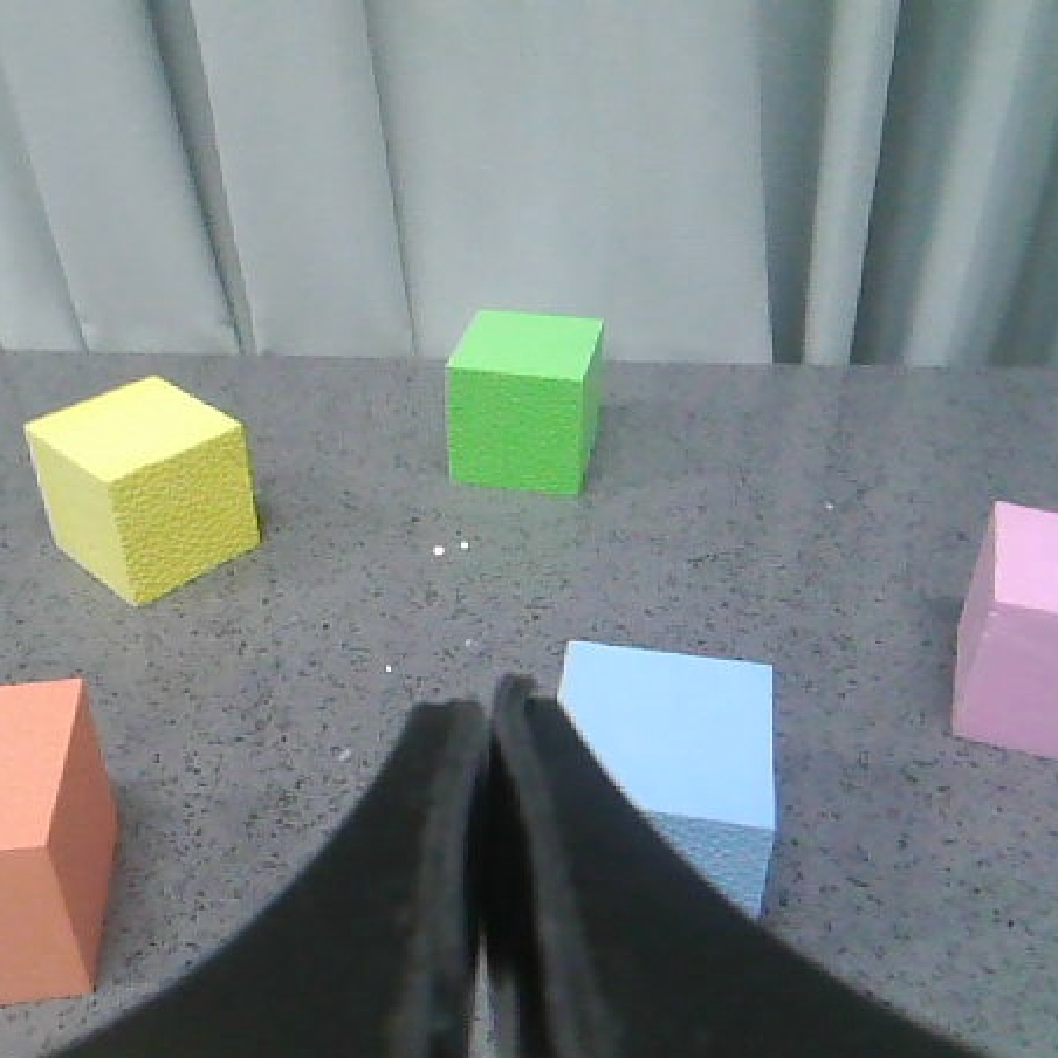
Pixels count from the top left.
To bring the yellow cube at pixel <141, 466> horizontally closer to the pebbled blue block at pixel <677, 726>, is moving it rightward in the image the wrong way?
Answer: No.
To back away from the yellow cube at pixel <141, 466>, should the gripper move toward the left or right side of the image?
Answer: Right.
